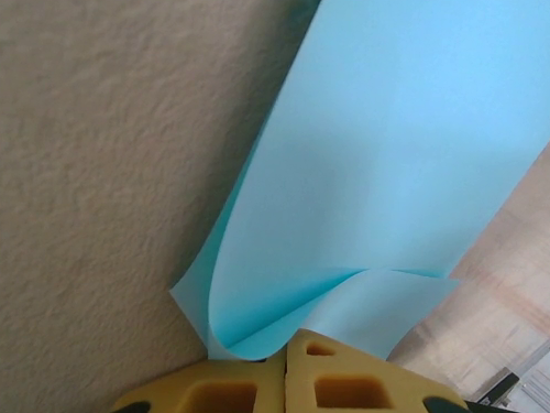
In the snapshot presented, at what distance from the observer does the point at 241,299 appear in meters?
0.07

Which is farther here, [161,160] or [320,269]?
[320,269]

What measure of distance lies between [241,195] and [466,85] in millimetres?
50

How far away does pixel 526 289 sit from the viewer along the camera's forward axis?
24.8 centimetres

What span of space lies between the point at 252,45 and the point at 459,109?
0.169ft

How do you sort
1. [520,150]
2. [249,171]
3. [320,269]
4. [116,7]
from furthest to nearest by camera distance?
[520,150], [320,269], [249,171], [116,7]

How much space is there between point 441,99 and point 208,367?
63 millimetres

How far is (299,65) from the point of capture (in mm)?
54

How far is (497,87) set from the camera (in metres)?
0.09

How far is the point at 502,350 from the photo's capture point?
0.33 metres

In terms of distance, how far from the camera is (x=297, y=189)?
2.62 inches

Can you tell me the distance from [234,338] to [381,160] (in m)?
0.04

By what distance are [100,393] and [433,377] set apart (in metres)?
0.20

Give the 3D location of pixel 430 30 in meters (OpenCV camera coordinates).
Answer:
(0.024, -0.027, 0.065)

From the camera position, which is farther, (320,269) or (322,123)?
(320,269)

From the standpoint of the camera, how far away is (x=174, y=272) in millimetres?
62

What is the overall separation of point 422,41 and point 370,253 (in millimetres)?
46

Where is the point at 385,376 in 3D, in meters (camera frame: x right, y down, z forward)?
(0.018, 0.028, 0.071)

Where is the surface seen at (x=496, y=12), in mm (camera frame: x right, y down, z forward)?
(39, -34, 72)

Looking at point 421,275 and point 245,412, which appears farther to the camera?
point 421,275

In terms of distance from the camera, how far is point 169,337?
0.07m

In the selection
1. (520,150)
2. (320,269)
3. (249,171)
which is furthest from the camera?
(520,150)

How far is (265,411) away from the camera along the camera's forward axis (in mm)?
62
